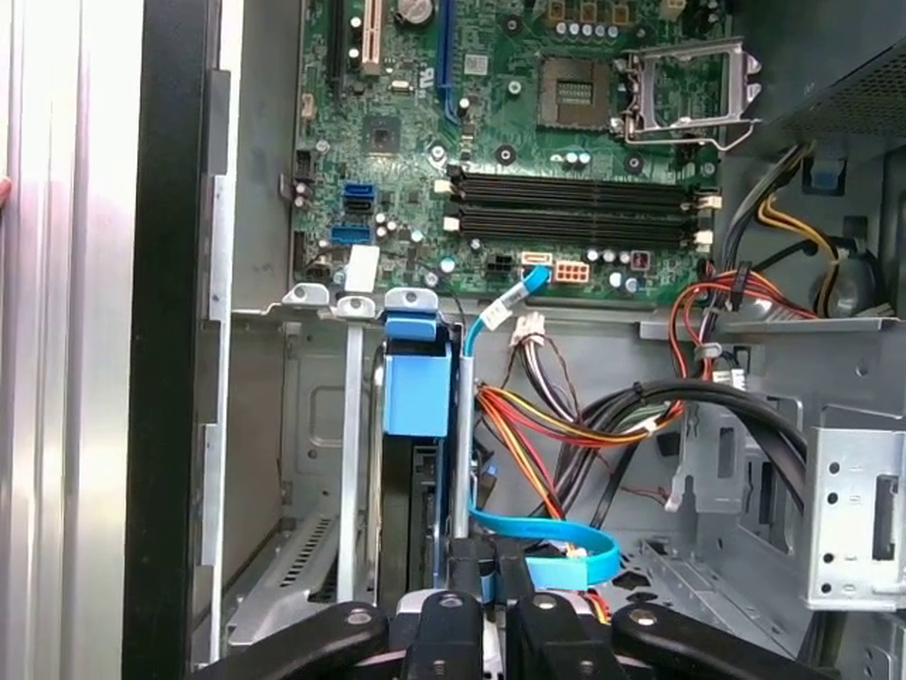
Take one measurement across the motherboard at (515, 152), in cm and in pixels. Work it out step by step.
Physical span ≈ 24.4 cm
Opposite edges: (296, 152), (718, 152)
Apparent span = 718 - 296 = 422 px
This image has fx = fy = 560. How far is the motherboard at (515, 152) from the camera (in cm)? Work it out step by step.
Distance from the camera = focal length * physical span / apparent span = 560 * 24.4 / 422 = 32.4 cm
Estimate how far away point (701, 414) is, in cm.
28.9
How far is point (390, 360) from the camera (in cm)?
18.4
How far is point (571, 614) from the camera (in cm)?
10.5
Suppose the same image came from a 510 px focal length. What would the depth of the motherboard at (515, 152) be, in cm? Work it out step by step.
Distance from the camera = focal length * physical span / apparent span = 510 * 24.4 / 422 = 29.5 cm
